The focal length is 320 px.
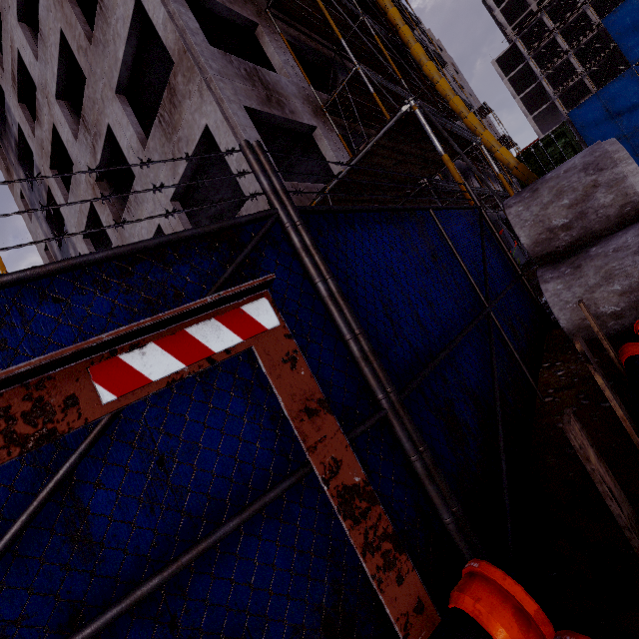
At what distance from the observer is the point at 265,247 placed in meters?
1.60

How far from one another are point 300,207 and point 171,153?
30.4ft

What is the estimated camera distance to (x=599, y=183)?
3668 millimetres

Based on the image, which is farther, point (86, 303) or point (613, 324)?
point (613, 324)

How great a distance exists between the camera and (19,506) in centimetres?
101

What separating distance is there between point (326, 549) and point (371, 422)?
1.78 feet

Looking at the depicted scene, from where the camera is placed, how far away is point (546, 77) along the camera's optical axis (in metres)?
52.7

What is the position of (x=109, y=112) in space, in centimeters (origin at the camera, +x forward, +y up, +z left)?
(1056, 685, 695)

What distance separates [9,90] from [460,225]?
79.1 ft

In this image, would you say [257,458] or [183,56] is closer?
[257,458]

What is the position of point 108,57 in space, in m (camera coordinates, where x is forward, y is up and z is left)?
(9.72, 7.97, 6.42)

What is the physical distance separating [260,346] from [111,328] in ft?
2.09

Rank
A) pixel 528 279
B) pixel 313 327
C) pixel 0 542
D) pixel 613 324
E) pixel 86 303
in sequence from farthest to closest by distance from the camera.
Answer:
pixel 528 279
pixel 613 324
pixel 313 327
pixel 86 303
pixel 0 542

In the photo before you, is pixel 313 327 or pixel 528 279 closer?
pixel 313 327

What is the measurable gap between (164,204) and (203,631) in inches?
431

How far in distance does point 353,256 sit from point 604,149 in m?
3.86

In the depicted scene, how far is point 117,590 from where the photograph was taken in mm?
1039

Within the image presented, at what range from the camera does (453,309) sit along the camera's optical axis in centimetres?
263

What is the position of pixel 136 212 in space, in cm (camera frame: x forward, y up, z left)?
(1123, 377, 644)

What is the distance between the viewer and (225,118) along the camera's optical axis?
24.2 ft

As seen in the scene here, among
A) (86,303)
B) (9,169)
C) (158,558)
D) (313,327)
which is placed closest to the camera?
(158,558)

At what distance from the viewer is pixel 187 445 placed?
4.06 ft

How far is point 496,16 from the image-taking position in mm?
59812
